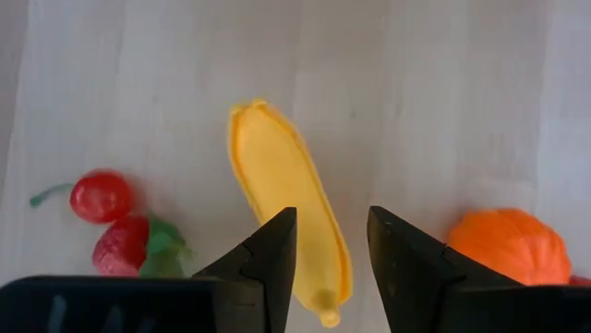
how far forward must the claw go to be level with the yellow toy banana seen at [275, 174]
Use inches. 0.6 inches
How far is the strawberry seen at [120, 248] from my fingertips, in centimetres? 8.5 centimetres
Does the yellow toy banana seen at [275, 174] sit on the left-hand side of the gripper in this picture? Yes
